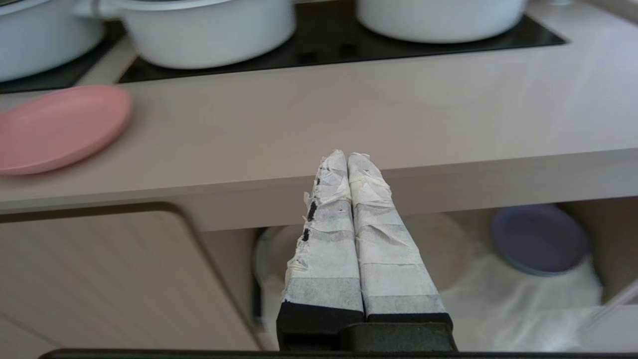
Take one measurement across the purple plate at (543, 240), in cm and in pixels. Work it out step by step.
Actual size ~ 20.0 cm
Opposite edges: (493, 240), (588, 240)
Size in pixels = 588 - 493 = 95 px
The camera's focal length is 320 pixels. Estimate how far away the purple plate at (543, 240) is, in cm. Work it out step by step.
Distance from the camera = focal length * actual size / size in pixels = 320 * 20.0 / 95 = 67.4 cm
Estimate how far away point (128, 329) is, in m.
0.628
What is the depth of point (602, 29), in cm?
59.3
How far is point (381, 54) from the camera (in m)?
0.566
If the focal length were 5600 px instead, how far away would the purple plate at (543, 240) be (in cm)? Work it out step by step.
Distance from the camera = focal length * actual size / size in pixels = 5600 * 20.0 / 95 = 1178.9 cm
